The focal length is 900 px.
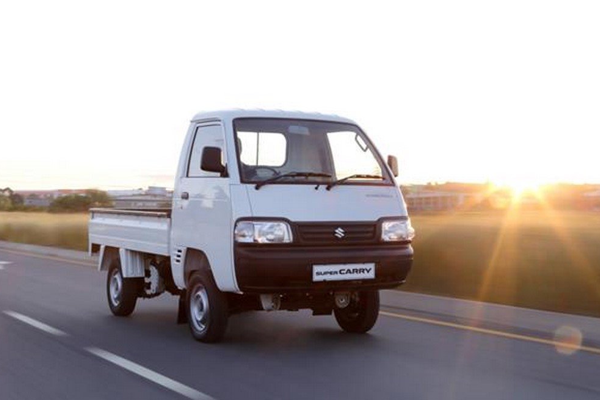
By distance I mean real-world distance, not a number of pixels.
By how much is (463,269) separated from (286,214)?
6.45 metres

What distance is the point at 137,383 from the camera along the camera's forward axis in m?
6.60

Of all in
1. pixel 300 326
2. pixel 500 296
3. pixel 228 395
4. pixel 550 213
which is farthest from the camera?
pixel 550 213

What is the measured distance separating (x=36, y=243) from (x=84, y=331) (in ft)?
64.1

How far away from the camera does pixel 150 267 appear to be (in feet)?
33.5

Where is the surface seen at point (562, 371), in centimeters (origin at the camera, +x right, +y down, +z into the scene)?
(206, 134, 700)

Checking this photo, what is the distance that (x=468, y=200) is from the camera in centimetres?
2366

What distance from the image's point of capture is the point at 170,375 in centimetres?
690

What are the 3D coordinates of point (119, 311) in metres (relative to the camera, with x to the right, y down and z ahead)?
(-2.11, 1.31, 10.47)

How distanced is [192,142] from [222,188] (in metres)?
1.08

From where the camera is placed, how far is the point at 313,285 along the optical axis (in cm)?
775

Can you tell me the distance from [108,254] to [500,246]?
23.4 feet

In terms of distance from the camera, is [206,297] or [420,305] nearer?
[206,297]

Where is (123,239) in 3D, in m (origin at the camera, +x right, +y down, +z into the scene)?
(-2.04, 0.46, 10.34)

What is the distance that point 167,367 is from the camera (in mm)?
7223

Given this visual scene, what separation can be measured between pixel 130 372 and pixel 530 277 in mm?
6999

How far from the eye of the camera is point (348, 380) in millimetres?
6676

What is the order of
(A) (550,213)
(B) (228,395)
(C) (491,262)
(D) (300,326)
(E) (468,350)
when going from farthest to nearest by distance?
(A) (550,213) > (C) (491,262) > (D) (300,326) > (E) (468,350) > (B) (228,395)

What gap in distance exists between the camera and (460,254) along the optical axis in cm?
1465

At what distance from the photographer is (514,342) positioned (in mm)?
8250

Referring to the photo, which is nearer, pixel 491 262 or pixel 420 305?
pixel 420 305

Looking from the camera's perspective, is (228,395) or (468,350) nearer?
(228,395)

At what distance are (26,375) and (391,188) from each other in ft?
12.2
